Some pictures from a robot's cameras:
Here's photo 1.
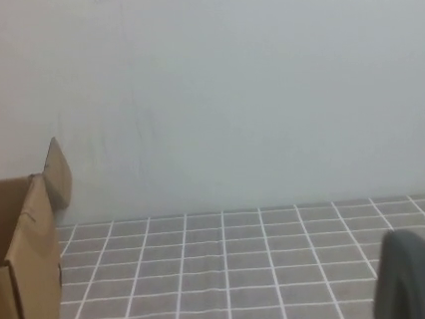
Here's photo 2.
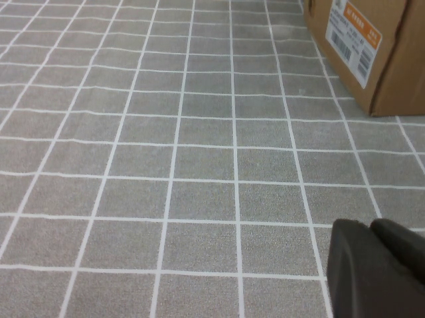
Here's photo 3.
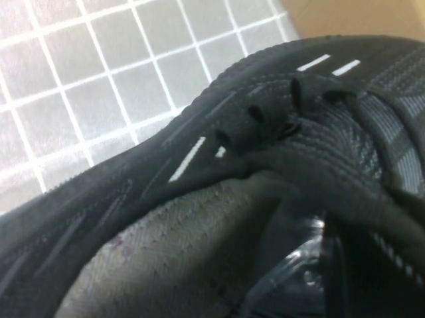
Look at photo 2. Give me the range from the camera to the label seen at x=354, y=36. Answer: ~37.5 cm
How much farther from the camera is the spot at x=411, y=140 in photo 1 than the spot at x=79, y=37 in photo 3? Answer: 43.4 cm
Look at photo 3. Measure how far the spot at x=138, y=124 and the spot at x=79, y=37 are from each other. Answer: ~8.4 cm
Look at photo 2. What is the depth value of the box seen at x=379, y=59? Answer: ~33.2 cm
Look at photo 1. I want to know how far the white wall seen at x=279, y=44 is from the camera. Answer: ~70.9 cm
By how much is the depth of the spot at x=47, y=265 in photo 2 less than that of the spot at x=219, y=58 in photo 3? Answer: 10.8 cm
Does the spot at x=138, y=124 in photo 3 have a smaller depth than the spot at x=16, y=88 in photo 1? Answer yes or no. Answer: yes
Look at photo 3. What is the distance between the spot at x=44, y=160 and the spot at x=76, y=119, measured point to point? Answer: ~4.0 cm
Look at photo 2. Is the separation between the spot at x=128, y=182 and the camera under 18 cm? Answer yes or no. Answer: no
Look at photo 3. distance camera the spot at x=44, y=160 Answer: ~31.3 cm
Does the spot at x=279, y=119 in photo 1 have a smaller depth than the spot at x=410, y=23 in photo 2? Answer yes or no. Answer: no
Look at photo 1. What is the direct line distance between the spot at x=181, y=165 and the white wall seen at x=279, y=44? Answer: ~19.3 cm
